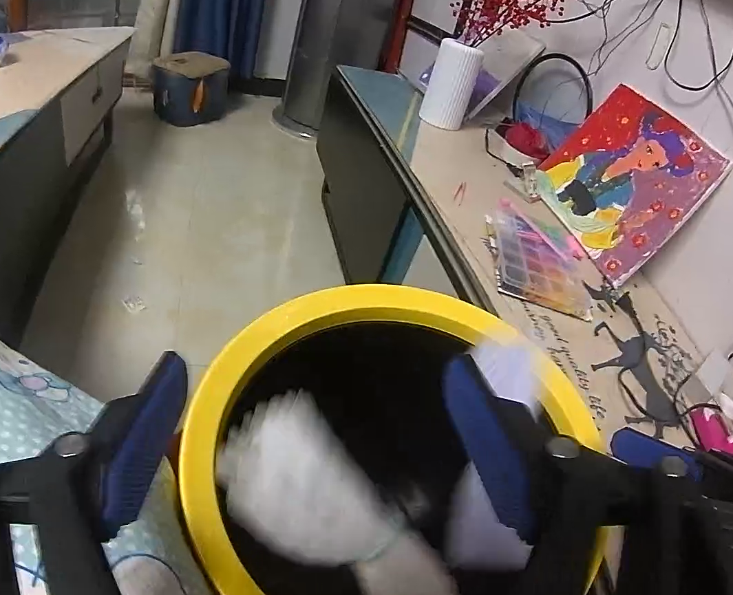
Please give distance of the surface at (396, 5) from the surface at (502, 314). Round it. Say it as you would aloud. Sixty inches
camera to the surface at (196, 95) distance pls
Round it. Say it as you would aloud. Fifty-five inches
distance the surface at (170, 272) and the surface at (218, 422)
Round it. Say it as you would aloud. Thirty-three inches
Estimate depth: the surface at (323, 194). Round it. Say it as you would aloud. Fifty-one inches
What's the distance from my viewpoint to the surface at (396, 5)? Round it. Say it as you would aloud. Fifty-six inches
Report the depth value at the surface at (587, 457). Round it. Say it as you would aloud. Three inches
Which of the surface at (218, 422) and the surface at (502, 314) is the camera farther from? The surface at (502, 314)
